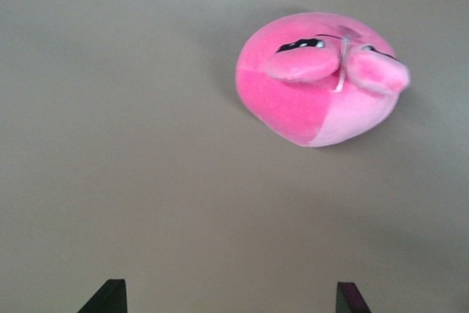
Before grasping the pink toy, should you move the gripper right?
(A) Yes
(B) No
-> A
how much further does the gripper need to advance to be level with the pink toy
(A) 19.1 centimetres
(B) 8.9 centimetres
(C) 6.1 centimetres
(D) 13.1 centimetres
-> D
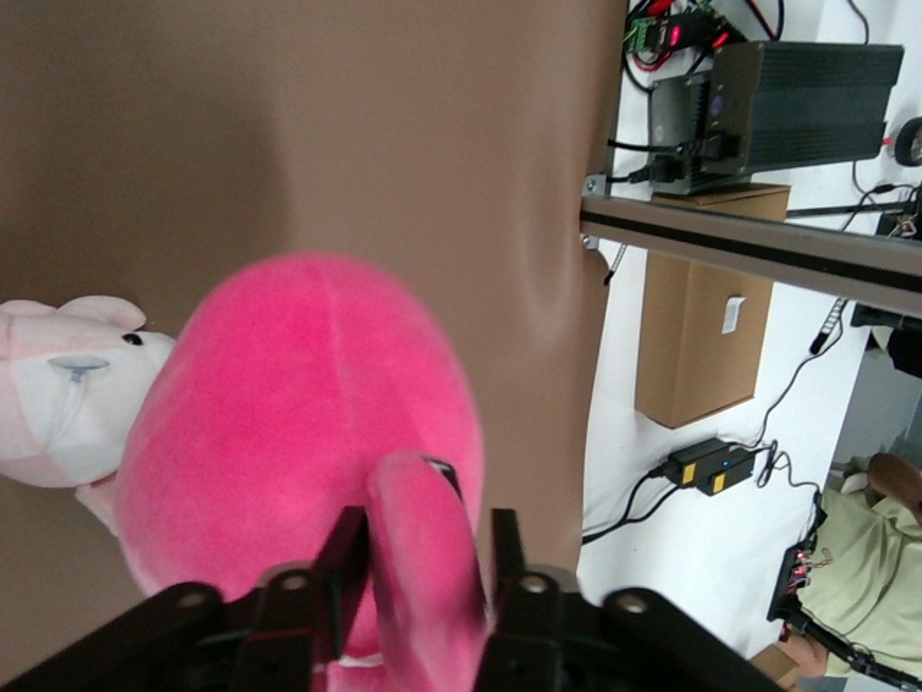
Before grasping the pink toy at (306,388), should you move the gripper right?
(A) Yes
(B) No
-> B
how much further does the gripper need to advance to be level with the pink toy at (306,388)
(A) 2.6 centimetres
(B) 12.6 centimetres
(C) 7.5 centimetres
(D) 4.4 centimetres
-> A
